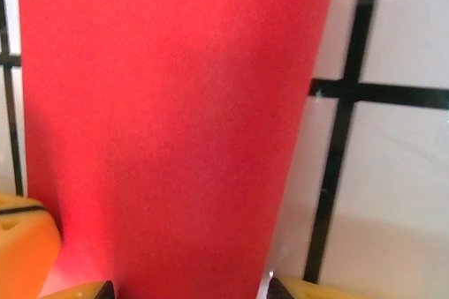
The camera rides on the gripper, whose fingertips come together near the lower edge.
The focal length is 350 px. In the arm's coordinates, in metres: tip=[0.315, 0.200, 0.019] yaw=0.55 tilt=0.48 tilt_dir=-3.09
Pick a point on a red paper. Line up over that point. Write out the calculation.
Red paper: pixel (168, 130)
Spot straight below the gripper: (199, 287)
Error right in the picture ≈ -0.007 m
Error up in the picture ≈ 0.044 m
Picture right, in the arm's axes = (cos(yaw), sin(yaw)) = (cos(0.55), sin(0.55)) = (0.853, 0.523)
Picture up, in the arm's axes = (-sin(yaw), cos(yaw)) = (-0.523, 0.853)
Move = error right × picture right + error up × picture up = -0.007 × (0.853, 0.523) + 0.044 × (-0.523, 0.853) = (-0.029, 0.034) m
Goal = tip + move = (0.315, 0.200) + (-0.029, 0.034) = (0.286, 0.234) m
Length of the move = √((-0.029)² + 0.034²) = 0.045 m
Lined up before the move (within 0.02 m)? 0.045 ≥ 0.02, so no
